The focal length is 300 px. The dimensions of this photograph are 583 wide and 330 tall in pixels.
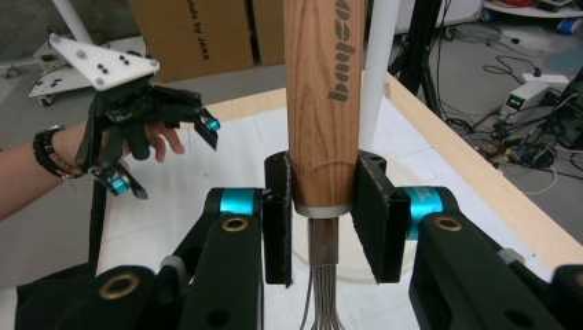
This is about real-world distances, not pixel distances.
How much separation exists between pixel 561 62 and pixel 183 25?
2.268 meters

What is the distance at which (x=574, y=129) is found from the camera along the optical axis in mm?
1269

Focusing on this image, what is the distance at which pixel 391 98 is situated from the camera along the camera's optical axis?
0.613 m

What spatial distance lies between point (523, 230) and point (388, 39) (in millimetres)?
323

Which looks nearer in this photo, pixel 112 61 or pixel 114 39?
pixel 112 61

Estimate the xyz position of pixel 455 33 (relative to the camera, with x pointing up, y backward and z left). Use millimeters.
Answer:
(955, -2163, -1200)

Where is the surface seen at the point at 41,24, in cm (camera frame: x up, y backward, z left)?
(97.9, -206.9, 173.5)

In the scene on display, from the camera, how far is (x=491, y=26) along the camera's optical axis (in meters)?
2.209

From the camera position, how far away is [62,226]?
1232 millimetres

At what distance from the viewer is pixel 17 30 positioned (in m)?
2.058

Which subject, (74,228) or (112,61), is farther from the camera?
(74,228)

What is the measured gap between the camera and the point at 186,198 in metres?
0.441

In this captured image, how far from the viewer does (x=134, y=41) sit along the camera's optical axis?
223.5 centimetres

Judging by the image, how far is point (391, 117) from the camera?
1.786 ft

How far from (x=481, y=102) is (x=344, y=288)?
5.454 feet

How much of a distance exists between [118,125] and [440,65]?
2.032 meters

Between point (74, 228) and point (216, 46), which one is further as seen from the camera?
point (216, 46)
